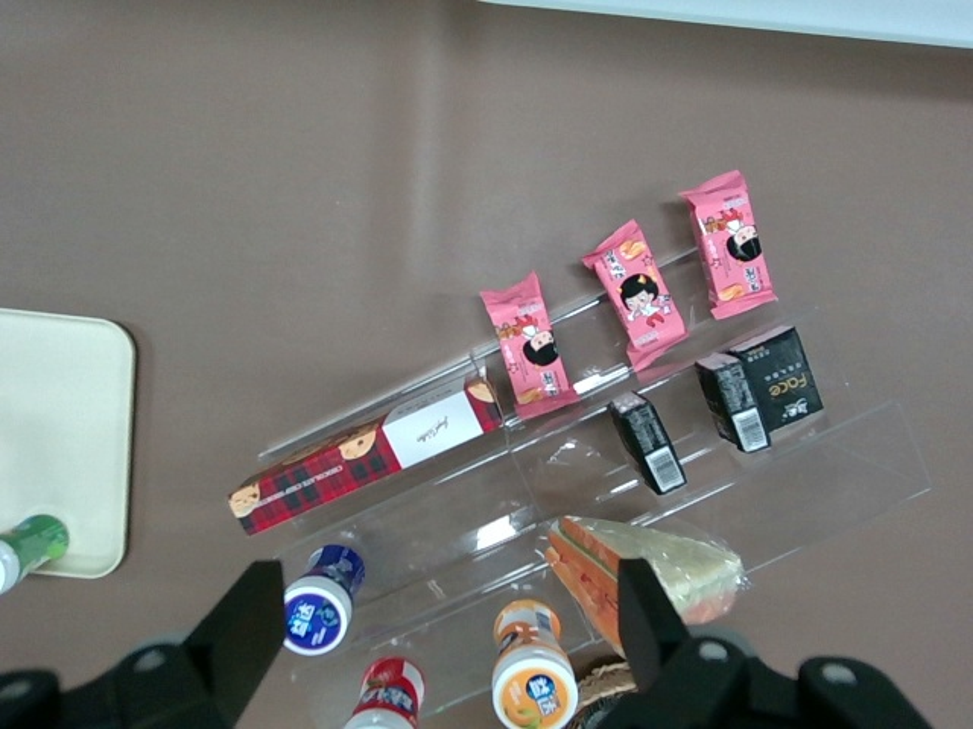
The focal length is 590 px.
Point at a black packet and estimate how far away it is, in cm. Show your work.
Location: (636, 418)
Opposite edges: (628, 451), (667, 433)
Size in the image = √((667 - 628)² + (451 - 433)²) = 43 px
Physical size ≈ 3.3 cm
Depth = focal length · physical size / size in the image = 590 · 3.3 / 43 = 45.3 cm
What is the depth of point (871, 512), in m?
0.60
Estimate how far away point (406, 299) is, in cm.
57.9
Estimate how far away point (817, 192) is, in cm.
57.0
